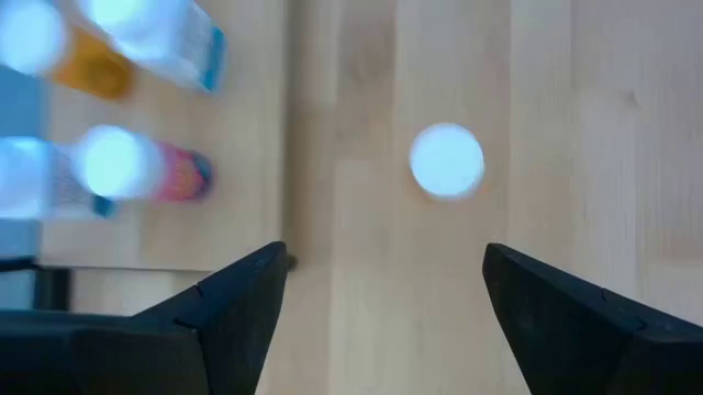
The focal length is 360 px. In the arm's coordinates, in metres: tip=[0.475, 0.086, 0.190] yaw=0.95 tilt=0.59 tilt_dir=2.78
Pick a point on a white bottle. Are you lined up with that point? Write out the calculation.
White bottle: pixel (42, 193)
Where the gripper would land: (406, 274)
Gap right in the picture ≈ -0.212 m
Gap up in the picture ≈ 0.045 m
Picture right, in the arm's axes = (cos(yaw), sin(yaw)) = (cos(0.95), sin(0.95)) = (0.582, 0.813)
Picture up, in the arm's axes = (-sin(yaw), cos(yaw)) = (-0.813, 0.582)
Move = gap right × picture right + gap up × picture up = -0.212 × (0.582, 0.813) + 0.045 × (-0.813, 0.582) = (-0.160, -0.146) m
Target = tip + move = (0.475, 0.086) + (-0.160, -0.146) = (0.315, -0.060) m
Distance to move = √((-0.160)² + (-0.146)²) = 0.217 m
Lined up (within 0.02 m)? 0.217 ≥ 0.02, so no
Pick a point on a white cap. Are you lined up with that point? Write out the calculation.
White cap: pixel (445, 151)
Where the gripper would land: (406, 274)
Gap right in the picture ≈ 0.029 m
Gap up in the picture ≈ 0.074 m
Picture right, in the arm's axes = (cos(yaw), sin(yaw)) = (cos(0.95), sin(0.95)) = (0.582, 0.813)
Picture up, in the arm's axes = (-sin(yaw), cos(yaw)) = (-0.813, 0.582)
Move = gap right × picture right + gap up × picture up = 0.029 × (0.582, 0.813) + 0.074 × (-0.813, 0.582) = (-0.043, 0.067) m
Target = tip + move = (0.475, 0.086) + (-0.043, 0.067) = (0.432, 0.153) m
Distance to move = √((-0.043)² + 0.067²) = 0.080 m
Lined up (within 0.02 m)? 0.080 ≥ 0.02, so no
